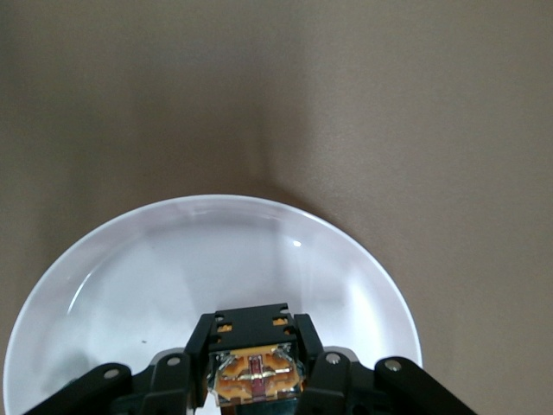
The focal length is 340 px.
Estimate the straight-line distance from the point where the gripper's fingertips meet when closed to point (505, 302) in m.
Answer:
0.130

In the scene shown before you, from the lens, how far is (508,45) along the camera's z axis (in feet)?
0.494

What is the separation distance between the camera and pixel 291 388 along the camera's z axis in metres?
0.124

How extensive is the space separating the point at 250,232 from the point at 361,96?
7.9 cm

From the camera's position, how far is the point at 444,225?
164 mm

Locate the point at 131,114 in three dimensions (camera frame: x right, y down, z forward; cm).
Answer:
(-6.4, -4.1, 14.5)

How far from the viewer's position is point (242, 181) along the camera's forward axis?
15.4 centimetres

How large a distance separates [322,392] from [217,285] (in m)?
0.077

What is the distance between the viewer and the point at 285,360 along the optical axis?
0.123 m

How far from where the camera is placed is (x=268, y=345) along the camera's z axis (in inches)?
4.86

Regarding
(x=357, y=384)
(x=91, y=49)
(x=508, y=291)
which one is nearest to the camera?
(x=357, y=384)

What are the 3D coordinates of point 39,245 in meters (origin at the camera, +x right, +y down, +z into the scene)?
(-0.109, 0.017, 0.152)

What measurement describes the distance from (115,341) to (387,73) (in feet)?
0.577

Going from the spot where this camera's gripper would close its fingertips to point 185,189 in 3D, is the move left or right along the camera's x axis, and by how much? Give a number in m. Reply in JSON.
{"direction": "left", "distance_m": 0.032}

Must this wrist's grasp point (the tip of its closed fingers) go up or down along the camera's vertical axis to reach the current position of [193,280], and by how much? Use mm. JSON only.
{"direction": "up", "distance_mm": 27}

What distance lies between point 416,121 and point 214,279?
0.118 m

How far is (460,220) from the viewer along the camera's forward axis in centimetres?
16.4

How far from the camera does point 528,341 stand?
7.00 inches

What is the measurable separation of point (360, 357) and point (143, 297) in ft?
0.356

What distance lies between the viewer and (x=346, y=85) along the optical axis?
14.9cm

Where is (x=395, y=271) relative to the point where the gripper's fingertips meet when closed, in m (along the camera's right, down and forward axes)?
(0.069, -0.028, 0.003)

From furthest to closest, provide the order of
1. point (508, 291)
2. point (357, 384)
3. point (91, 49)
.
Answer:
point (508, 291) → point (91, 49) → point (357, 384)

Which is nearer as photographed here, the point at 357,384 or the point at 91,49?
the point at 357,384

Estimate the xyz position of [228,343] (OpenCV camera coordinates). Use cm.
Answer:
(-1.9, 5.1, 12.6)

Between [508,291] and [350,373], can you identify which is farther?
[508,291]

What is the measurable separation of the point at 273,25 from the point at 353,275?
11.7 cm
